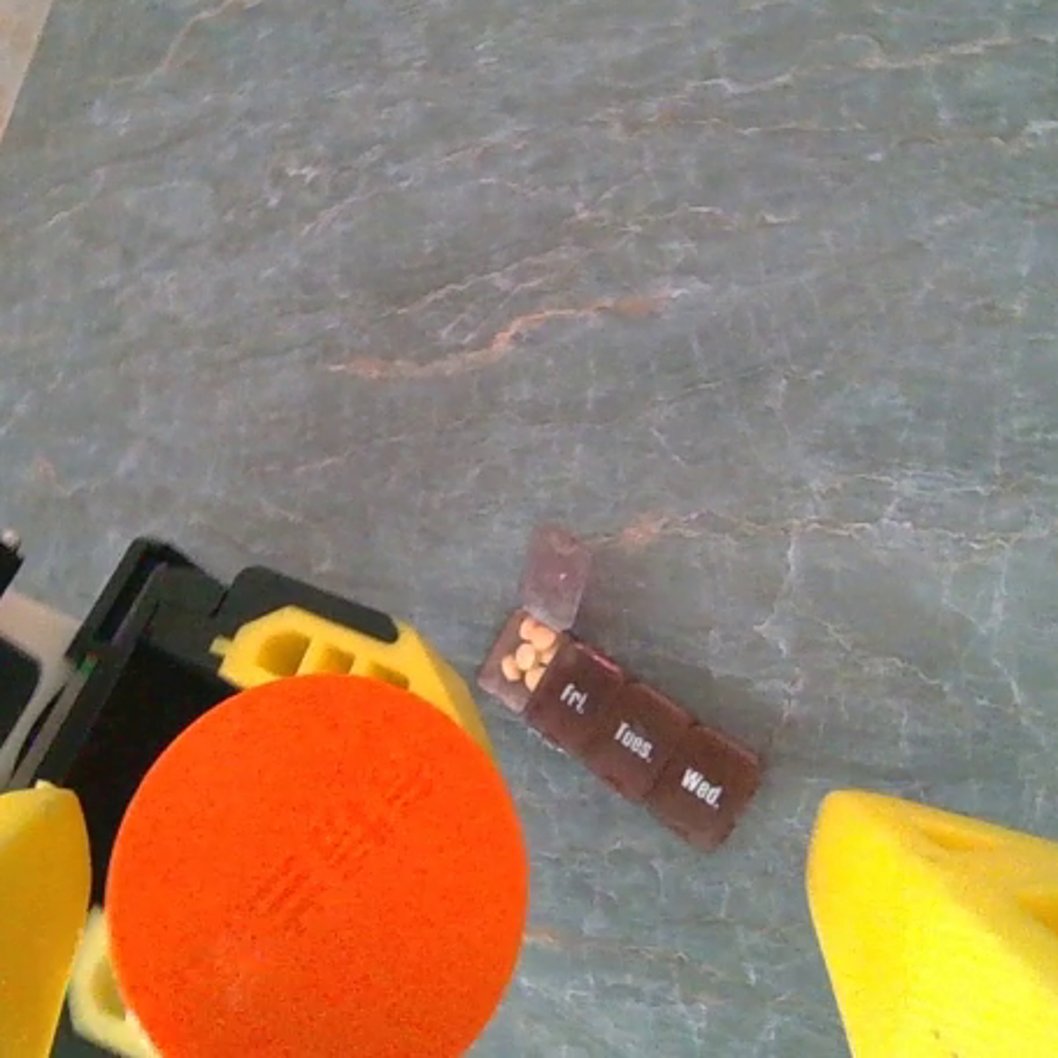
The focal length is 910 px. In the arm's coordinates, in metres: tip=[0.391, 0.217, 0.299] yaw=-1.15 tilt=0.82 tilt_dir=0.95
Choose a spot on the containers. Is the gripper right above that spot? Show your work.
Containers: pixel (628, 724)
Spot straight below the gripper: (533, 813)
Error right in the picture ~ -0.063 m (as if seen from straight overhead; perspective puts the point's pixel right of the landing spot)
Error up in the picture ~ 0.005 m
Picture right, in the arm's axes = (cos(yaw), sin(yaw)) = (cos(-1.15), sin(-1.15)) = (0.408, -0.913)
Picture up, in the arm's axes = (-sin(yaw), cos(yaw)) = (0.913, 0.408)
Move = error right * picture right + error up * picture up = -0.063 * (0.408, -0.913) + 0.005 * (0.913, 0.408) = (-0.021, 0.060) m
Target = tip + move = (0.391, 0.217) + (-0.021, 0.060) = (0.370, 0.277) m
Length of the move = sqrt((-0.021)**2 + 0.060**2) = 0.064 m
Lined up (within 0.02 m)? 0.064 >= 0.02, so no
